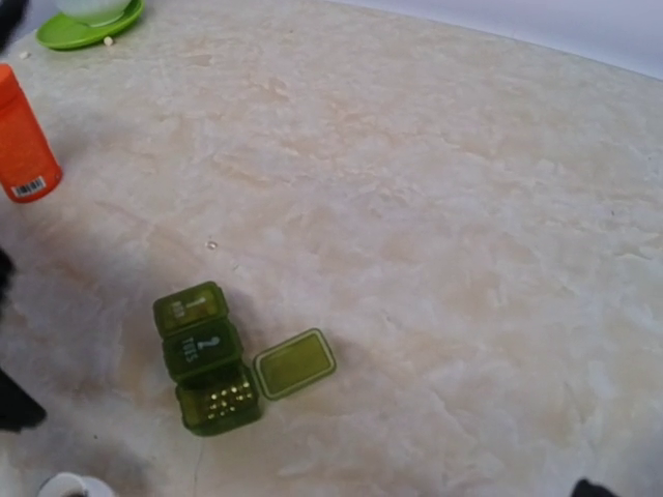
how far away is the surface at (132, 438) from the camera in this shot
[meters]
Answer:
0.271 meters
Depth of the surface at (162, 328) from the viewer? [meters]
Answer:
0.291 meters
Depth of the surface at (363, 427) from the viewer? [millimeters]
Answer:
269 millimeters
